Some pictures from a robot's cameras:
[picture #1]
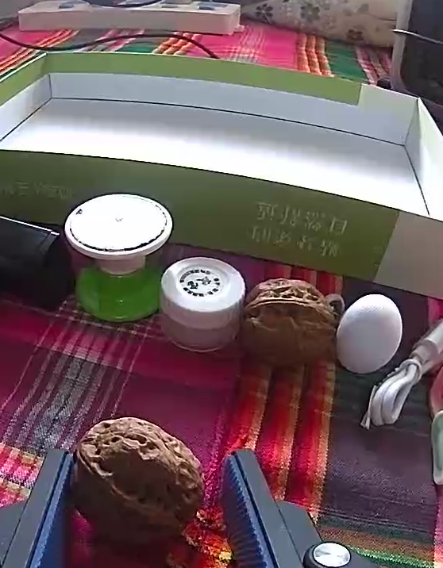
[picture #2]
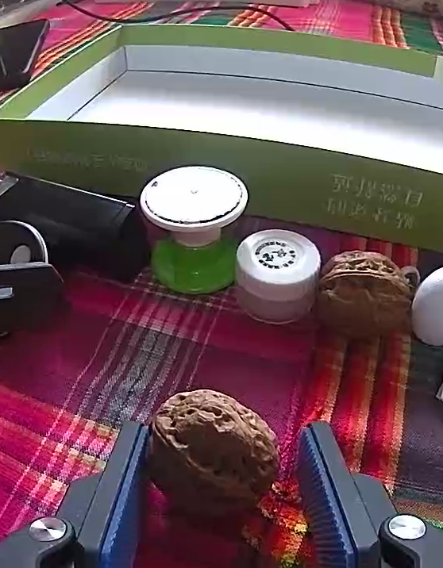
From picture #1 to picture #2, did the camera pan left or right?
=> Left
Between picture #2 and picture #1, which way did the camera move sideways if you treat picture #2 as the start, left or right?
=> Right
